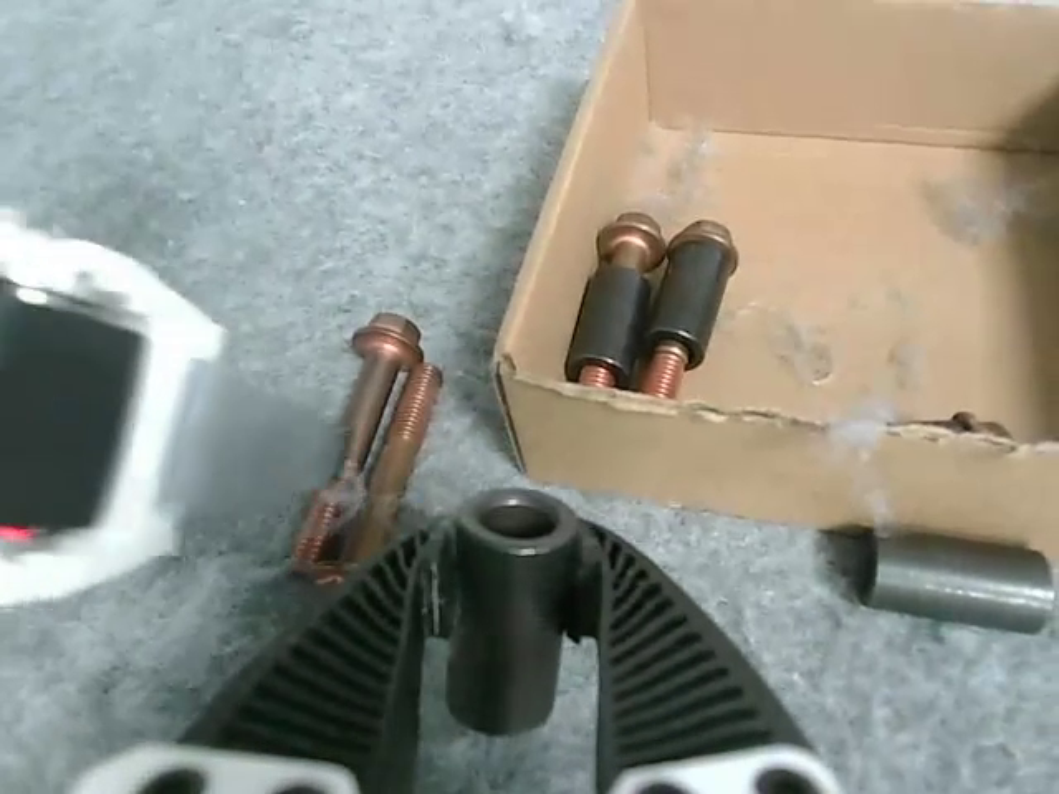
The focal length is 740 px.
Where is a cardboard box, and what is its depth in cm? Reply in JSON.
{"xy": [866, 139], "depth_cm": 27.1}
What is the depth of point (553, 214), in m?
0.181
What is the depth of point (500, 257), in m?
0.252
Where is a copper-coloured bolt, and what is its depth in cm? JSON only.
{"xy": [704, 257], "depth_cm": 21.8}
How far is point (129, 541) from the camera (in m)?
0.113
